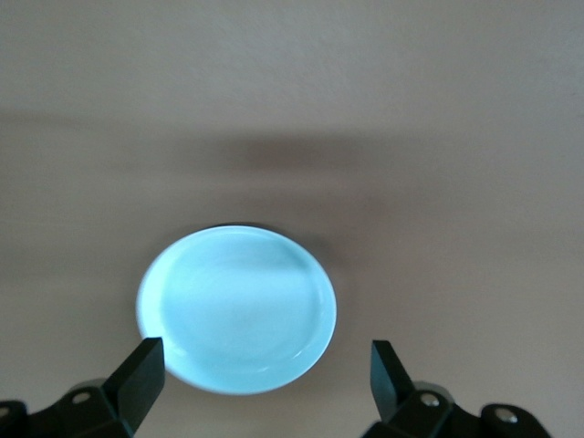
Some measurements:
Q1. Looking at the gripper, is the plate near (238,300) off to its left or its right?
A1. left

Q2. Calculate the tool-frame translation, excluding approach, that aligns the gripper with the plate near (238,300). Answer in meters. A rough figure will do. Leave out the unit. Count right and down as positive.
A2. -0.04, 0.04

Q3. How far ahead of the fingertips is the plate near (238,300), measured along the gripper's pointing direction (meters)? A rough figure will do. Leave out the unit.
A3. 0.18

